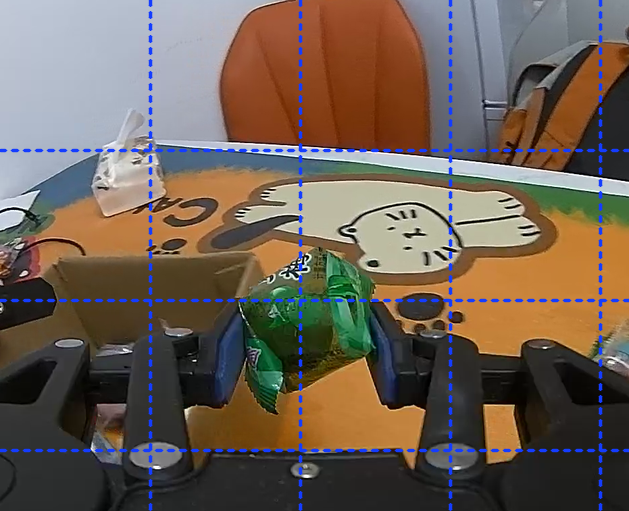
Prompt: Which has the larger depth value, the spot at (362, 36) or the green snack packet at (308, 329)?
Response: It's the spot at (362, 36).

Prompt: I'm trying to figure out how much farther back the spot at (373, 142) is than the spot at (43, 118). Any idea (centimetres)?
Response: 32.5 cm, approximately.

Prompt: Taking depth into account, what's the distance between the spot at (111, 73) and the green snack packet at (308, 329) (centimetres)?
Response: Roughly 93.4 cm in a straight line.

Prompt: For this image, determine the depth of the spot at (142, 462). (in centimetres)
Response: 5.8 cm, roughly.

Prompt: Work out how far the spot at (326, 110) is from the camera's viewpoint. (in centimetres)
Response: I'd estimate 113.8 cm.

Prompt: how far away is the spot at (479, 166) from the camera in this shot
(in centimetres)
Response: 53.2 cm, roughly.

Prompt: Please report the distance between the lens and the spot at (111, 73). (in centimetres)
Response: Around 88.5 cm.

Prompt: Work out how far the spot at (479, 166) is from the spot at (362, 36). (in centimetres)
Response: About 63.9 cm, straight-line.

